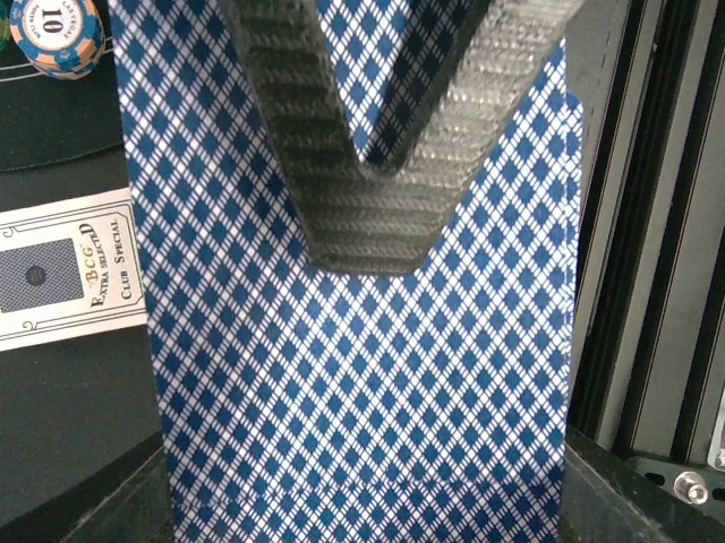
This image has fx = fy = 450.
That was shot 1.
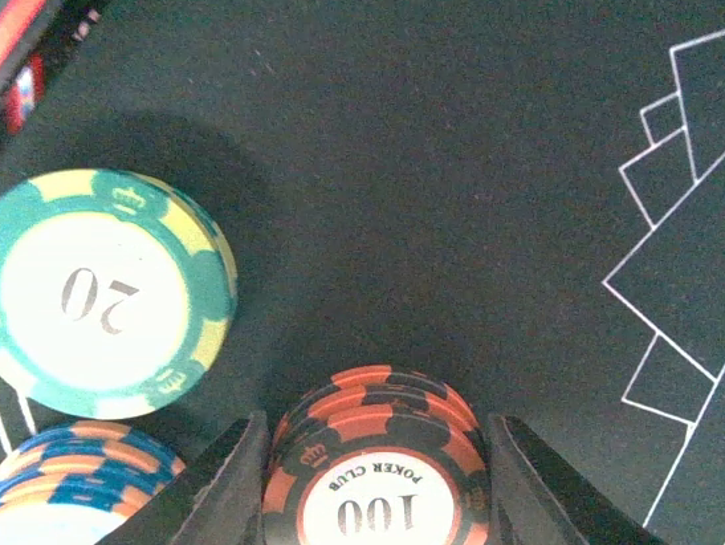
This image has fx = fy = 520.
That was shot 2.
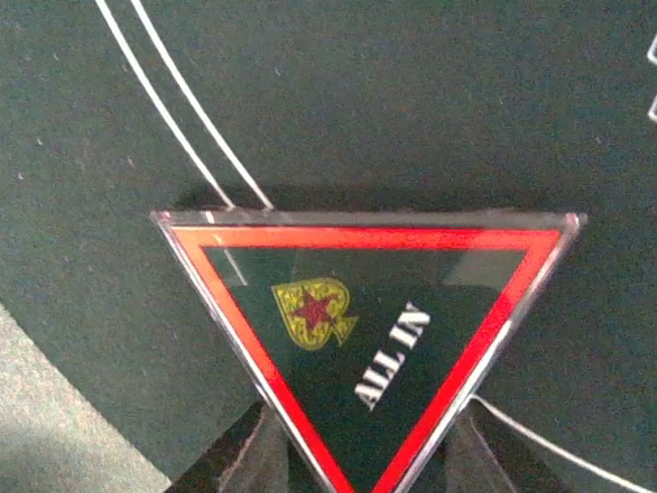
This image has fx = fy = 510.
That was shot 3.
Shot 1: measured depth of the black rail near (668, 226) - 9.0 inches
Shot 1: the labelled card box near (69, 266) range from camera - 8.1 inches
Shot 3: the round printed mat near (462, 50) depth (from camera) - 3.3 inches
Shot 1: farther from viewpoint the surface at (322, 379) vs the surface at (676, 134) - The surface at (676, 134)
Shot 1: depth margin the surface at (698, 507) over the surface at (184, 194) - 6.4 inches
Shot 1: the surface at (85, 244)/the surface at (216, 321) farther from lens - The surface at (85, 244)
